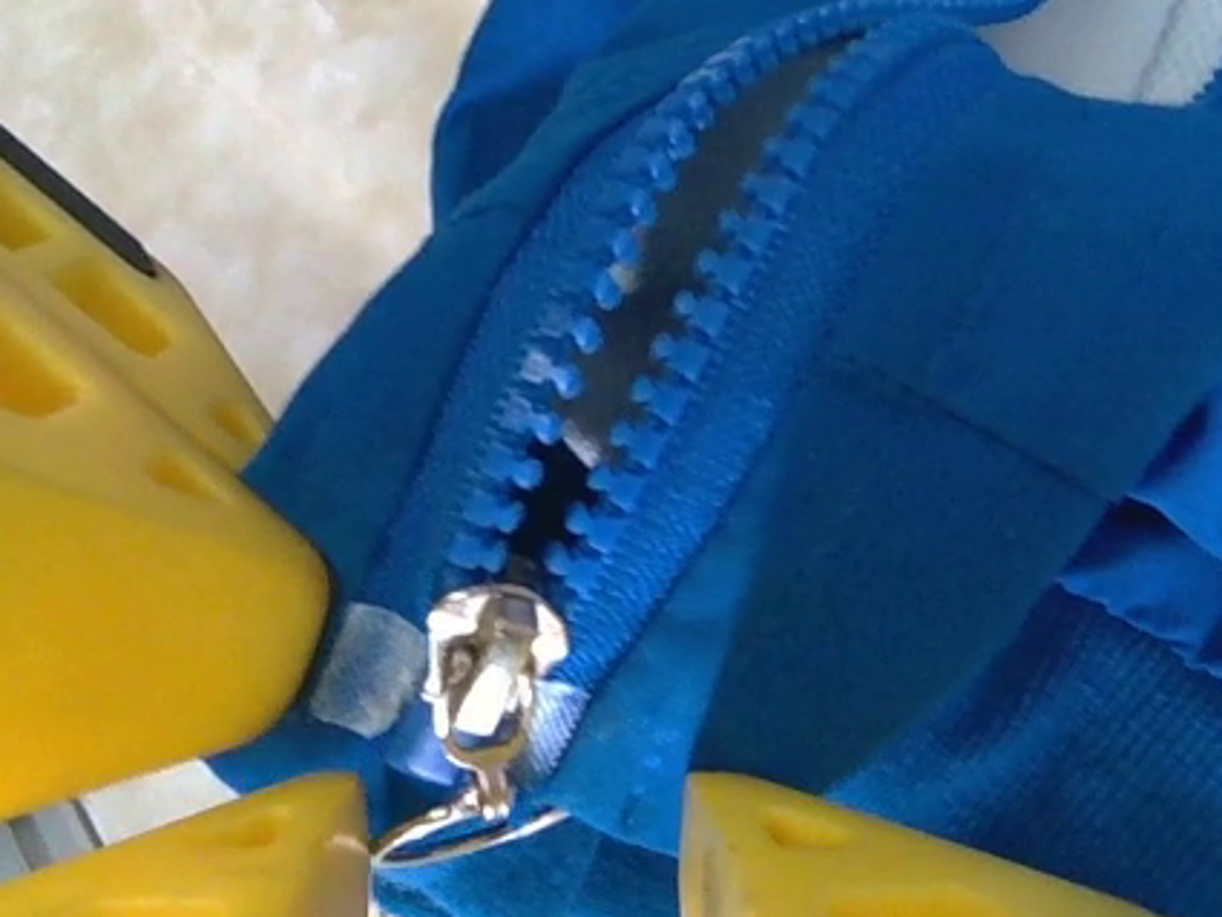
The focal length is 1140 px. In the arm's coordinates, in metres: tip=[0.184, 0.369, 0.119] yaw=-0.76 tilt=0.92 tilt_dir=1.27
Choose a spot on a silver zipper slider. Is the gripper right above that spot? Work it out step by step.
Silver zipper slider: pixel (484, 674)
Where the gripper would land: (525, 830)
Gap right in the picture ~ 0.005 m, ignoring height (the point only appears left of the landing spot because of the viewpoint)
Gap up in the picture ~ 0.011 m
Picture right, in the arm's axes = (cos(yaw), sin(yaw)) = (cos(-0.76), sin(-0.76)) = (0.725, -0.689)
Picture up, in the arm's axes = (-sin(yaw), cos(yaw)) = (0.689, 0.725)
Move = gap right * picture right + gap up * picture up = 0.005 * (0.725, -0.689) + 0.011 * (0.689, 0.725) = (0.011, 0.005) m
Goal = tip + move = (0.184, 0.369) + (0.011, 0.005) = (0.195, 0.374) m
Distance to move = sqrt(0.011**2 + 0.005**2) = 0.012 m
Lined up (within 0.02 m)? 0.012 < 0.02, so yes
